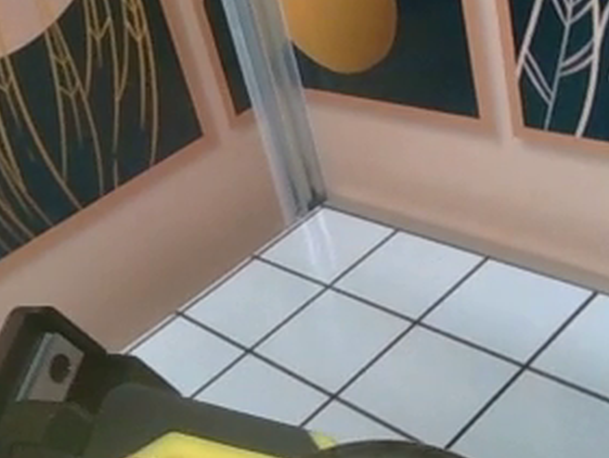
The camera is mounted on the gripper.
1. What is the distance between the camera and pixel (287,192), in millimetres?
approximately 948 mm
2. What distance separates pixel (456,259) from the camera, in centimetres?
approximately 77.8 cm
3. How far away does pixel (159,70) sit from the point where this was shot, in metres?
approximately 0.807 m
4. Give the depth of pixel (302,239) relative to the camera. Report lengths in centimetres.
approximately 86.2 cm
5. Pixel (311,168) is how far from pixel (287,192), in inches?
approximately 1.5 in
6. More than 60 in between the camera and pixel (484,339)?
no
